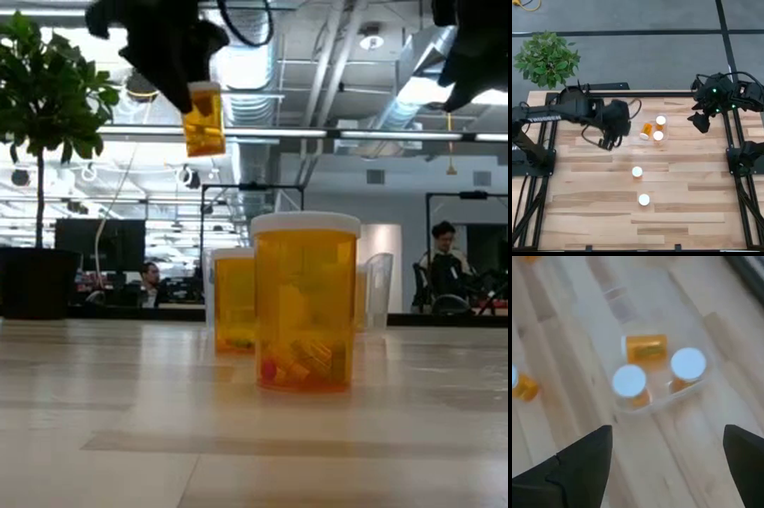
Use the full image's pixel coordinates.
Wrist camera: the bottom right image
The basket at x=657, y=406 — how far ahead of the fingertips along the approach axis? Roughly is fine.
0.25 m forward.
